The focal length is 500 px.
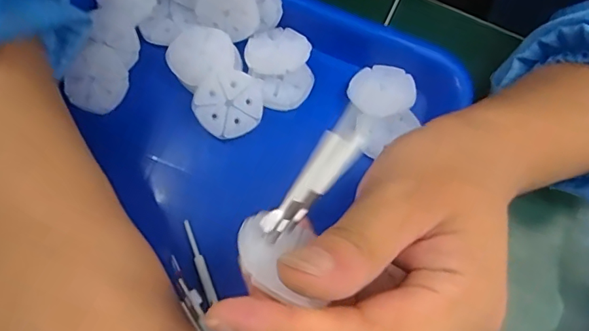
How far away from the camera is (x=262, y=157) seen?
0.29m

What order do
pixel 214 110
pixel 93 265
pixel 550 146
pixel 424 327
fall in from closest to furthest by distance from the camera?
pixel 424 327, pixel 93 265, pixel 550 146, pixel 214 110

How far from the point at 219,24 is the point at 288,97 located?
6.1 cm

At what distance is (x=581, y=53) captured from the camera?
0.838 ft

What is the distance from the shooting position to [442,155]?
0.19 metres

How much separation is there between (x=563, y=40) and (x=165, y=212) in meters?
0.23

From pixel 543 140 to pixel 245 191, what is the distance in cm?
15.6

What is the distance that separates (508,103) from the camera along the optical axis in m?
0.23

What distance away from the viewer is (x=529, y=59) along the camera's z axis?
27.3cm

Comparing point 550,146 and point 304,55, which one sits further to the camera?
point 304,55

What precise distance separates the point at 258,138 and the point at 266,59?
47mm

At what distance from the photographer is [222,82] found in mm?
280

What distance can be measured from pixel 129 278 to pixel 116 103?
130 millimetres

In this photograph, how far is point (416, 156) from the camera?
185mm

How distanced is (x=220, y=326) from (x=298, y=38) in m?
0.19

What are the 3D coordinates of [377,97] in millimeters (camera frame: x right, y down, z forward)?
(48, -40, 289)

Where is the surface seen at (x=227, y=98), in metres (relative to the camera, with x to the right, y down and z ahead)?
(-0.038, -0.038, 0.280)

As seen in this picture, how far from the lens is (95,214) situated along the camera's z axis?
0.632 ft

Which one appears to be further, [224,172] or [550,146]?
[224,172]

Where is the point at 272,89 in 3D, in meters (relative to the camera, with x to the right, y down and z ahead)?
(-0.013, -0.045, 0.293)

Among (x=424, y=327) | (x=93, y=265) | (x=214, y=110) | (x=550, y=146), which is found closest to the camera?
(x=424, y=327)

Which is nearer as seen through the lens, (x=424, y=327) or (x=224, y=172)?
(x=424, y=327)

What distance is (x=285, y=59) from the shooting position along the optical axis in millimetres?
287
